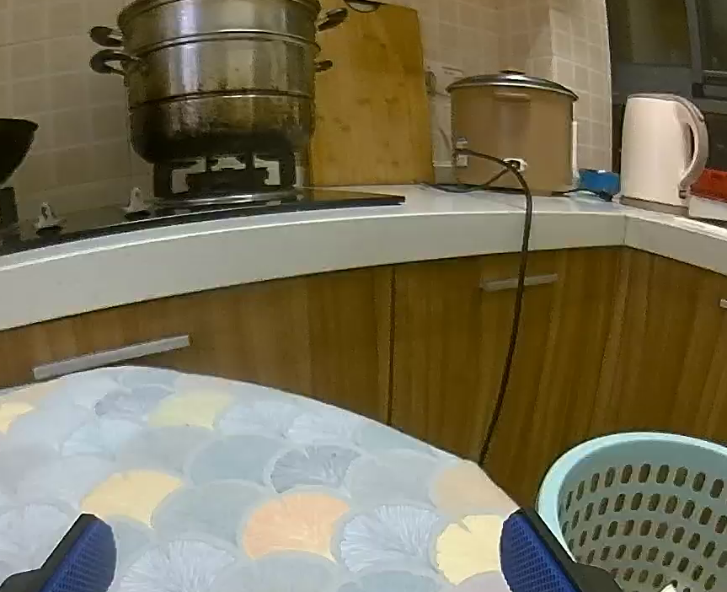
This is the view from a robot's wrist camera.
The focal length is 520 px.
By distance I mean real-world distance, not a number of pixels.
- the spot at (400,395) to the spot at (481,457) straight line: 0.178 metres.
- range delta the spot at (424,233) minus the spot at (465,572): 0.344 metres.
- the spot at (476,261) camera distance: 0.615 metres.
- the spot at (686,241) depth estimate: 0.662 metres.
